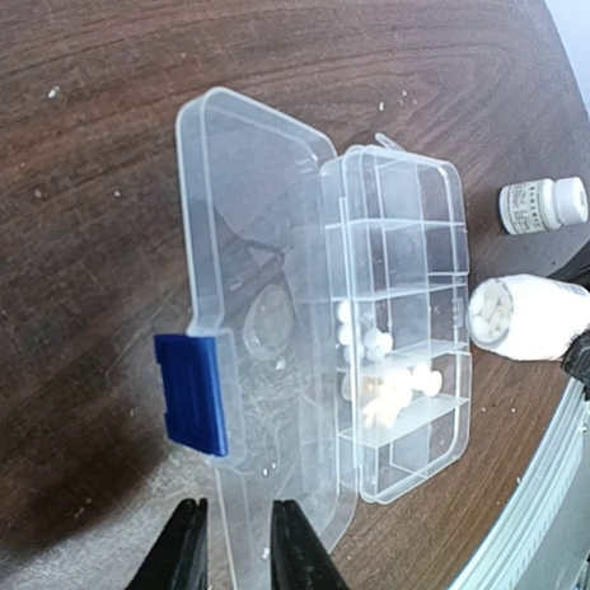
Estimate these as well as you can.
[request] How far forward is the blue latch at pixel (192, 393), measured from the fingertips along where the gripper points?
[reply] 0.2 inches.
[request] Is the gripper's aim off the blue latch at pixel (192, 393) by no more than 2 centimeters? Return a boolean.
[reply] False
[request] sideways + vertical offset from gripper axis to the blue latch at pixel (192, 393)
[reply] 0.4 inches left and 1.4 inches up.
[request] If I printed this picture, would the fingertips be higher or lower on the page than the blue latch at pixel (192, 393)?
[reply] Lower.
